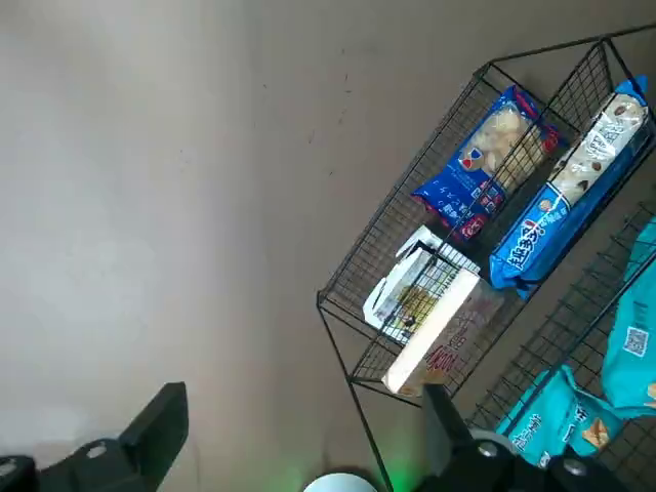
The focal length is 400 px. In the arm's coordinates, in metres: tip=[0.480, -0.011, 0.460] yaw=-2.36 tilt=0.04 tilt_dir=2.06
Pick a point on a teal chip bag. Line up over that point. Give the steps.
Teal chip bag: pixel (629, 361)
Going straight down, the gripper lands at: (328, 237)
Gap right in the picture ~ 0.185 m
Gap up in the picture ~ -0.026 m
Picture right, in the arm's axes = (cos(yaw), sin(yaw)) = (cos(-2.36), sin(-2.36)) = (-0.710, -0.704)
Picture up, in the arm's axes = (-sin(yaw), cos(yaw)) = (0.704, -0.710)
Move = gap right * picture right + gap up * picture up = 0.185 * (-0.710, -0.704) + (-0.026) * (0.704, -0.710) = (-0.150, -0.112) m
Goal = tip + move = (0.480, -0.011) + (-0.150, -0.112) = (0.330, -0.123) m
Length of the move = sqrt((-0.150)**2 + (-0.112)**2) = 0.187 m
Lined up before the move (within 0.02 m)? 0.187 >= 0.02, so no
